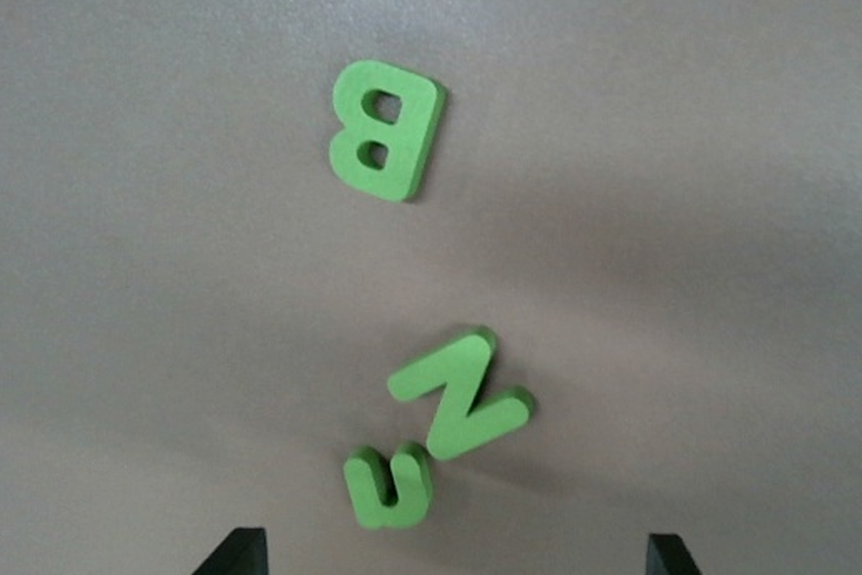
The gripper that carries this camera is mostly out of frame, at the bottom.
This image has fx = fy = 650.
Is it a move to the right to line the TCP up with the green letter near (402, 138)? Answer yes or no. no
